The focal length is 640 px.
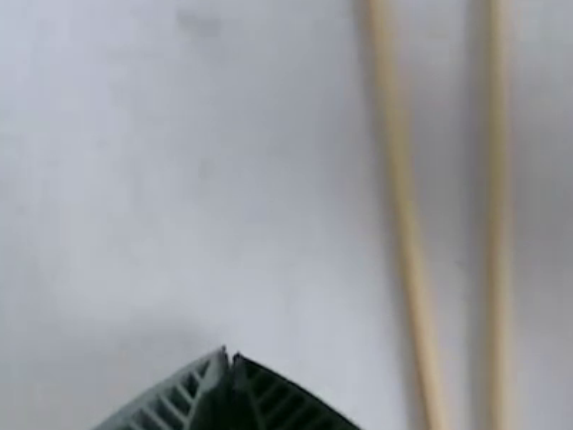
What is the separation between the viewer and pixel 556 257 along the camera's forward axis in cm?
13.8

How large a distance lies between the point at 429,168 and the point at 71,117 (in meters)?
0.088

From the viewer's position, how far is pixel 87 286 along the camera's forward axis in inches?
5.82

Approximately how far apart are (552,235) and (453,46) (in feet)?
0.162

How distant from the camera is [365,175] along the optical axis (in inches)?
5.81

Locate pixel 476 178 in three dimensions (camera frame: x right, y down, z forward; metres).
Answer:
(0.042, -0.008, 0.144)

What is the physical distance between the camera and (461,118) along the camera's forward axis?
0.149m

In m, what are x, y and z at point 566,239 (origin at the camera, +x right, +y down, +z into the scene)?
(0.059, 0.005, 0.138)

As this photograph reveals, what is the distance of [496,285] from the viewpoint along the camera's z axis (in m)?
0.137

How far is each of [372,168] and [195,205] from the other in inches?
1.64

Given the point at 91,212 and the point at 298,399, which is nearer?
the point at 298,399

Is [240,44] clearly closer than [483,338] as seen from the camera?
No

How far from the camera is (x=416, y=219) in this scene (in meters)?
0.143

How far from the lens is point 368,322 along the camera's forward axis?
0.453 ft

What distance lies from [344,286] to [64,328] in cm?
6.5

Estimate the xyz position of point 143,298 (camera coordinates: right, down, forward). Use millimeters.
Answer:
(-33, 19, 145)

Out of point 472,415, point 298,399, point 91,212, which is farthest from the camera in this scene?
point 91,212

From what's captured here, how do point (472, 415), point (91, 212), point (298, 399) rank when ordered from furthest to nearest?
1. point (91, 212)
2. point (472, 415)
3. point (298, 399)

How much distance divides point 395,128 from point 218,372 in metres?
0.069

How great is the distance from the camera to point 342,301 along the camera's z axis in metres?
0.140

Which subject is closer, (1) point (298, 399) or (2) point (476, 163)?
(1) point (298, 399)

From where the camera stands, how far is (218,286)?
144 mm
